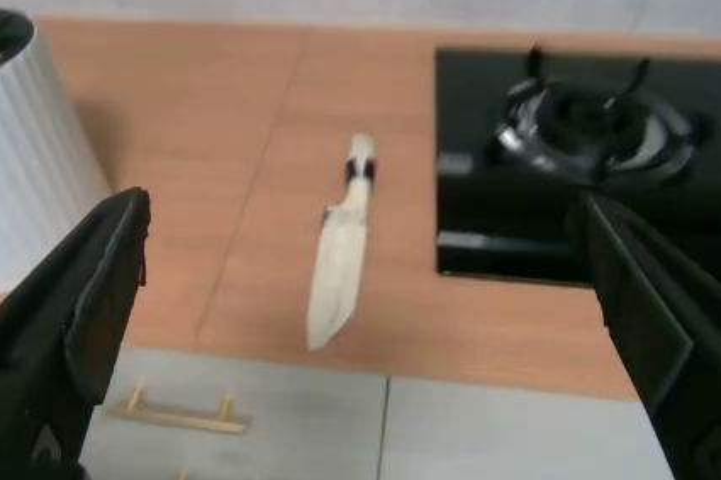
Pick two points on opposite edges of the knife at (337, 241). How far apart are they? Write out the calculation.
True span ≈ 4.3 cm
Edges: (319, 239), (364, 246)
Span in the image = sqrt((364 - 319)^2 + (246 - 239)^2) = 46 px
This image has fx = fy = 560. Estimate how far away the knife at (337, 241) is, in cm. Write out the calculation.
Depth = focal length * true span / span in the image = 560 * 4.3 / 46 = 52.3 cm
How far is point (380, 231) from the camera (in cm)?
55.3
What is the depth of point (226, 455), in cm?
41.5
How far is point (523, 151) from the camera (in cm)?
62.6
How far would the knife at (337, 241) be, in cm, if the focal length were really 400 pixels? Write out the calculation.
Depth = focal length * true span / span in the image = 400 * 4.3 / 46 = 37.4 cm
